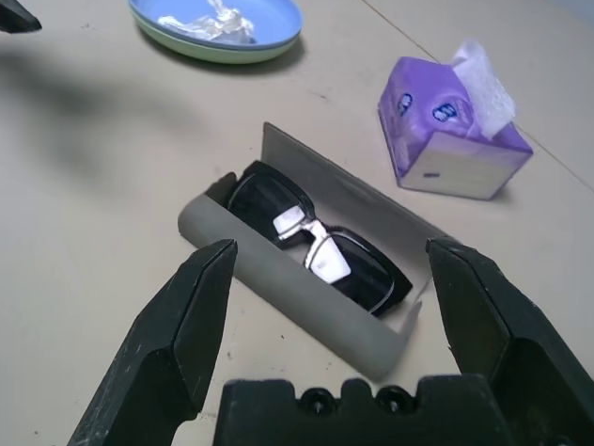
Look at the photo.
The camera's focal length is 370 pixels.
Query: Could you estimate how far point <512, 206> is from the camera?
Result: approximately 345mm
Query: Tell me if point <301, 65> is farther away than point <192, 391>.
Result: yes
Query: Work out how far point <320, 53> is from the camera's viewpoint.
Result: approximately 454mm
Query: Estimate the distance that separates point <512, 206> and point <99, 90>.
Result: approximately 384mm
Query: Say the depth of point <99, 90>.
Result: approximately 311mm
